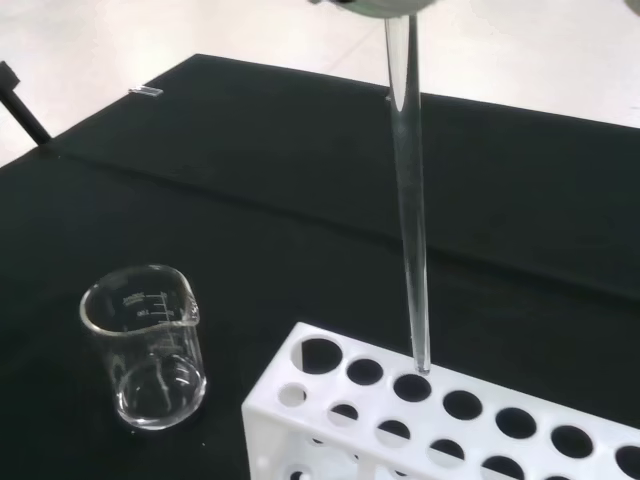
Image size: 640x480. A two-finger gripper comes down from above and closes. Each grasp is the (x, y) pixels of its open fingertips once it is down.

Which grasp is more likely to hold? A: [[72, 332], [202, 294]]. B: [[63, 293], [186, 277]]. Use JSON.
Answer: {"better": "A", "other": "slips"}

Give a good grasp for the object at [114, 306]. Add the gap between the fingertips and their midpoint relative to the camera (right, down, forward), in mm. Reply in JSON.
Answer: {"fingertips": [[79, 364], [211, 323]], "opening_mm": 90, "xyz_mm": [-121, 71, 424]}

